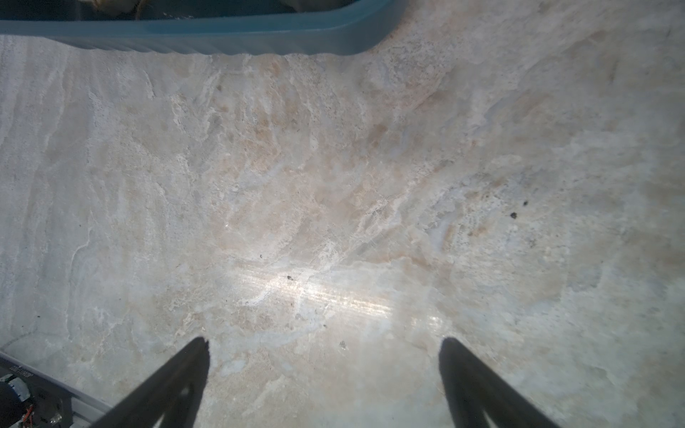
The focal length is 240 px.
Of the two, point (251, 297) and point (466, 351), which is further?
point (251, 297)

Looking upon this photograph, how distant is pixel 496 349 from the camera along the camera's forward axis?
19.2cm

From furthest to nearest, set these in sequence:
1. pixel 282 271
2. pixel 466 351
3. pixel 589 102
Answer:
pixel 282 271 → pixel 589 102 → pixel 466 351

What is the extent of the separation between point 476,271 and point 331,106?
16.6 cm

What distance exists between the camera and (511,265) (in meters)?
0.178

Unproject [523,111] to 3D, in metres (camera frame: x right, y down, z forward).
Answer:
(0.130, -0.064, 0.160)

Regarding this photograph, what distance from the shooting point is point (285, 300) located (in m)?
0.235

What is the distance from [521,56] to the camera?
15.6 centimetres

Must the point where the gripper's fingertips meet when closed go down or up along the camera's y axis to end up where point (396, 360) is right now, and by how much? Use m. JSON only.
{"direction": "down", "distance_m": 0.071}

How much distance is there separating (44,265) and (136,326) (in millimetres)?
153

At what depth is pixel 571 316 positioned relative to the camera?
173mm

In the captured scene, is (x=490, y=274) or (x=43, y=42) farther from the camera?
(x=43, y=42)

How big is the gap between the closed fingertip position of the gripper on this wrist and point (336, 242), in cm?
12.1

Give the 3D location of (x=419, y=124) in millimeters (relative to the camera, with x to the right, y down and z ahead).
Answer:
(66, -63, 178)

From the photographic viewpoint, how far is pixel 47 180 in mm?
287

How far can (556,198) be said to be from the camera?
163 mm

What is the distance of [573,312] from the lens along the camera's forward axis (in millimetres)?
172

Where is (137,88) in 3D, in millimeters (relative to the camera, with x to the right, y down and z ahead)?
(-188, -115, 235)

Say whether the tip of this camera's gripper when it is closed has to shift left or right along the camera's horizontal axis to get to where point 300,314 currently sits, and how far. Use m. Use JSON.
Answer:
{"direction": "left", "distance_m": 0.029}

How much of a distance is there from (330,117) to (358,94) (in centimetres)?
2.6

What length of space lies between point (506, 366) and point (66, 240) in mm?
482

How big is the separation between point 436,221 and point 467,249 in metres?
0.030

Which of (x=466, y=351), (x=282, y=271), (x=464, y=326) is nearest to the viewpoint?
(x=466, y=351)

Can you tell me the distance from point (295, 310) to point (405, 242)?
121 millimetres

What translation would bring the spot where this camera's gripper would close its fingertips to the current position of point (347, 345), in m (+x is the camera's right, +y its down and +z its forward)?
(0.016, 0.063, 0.129)

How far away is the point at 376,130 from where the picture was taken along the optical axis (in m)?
0.187

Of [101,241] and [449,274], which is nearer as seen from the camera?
[449,274]
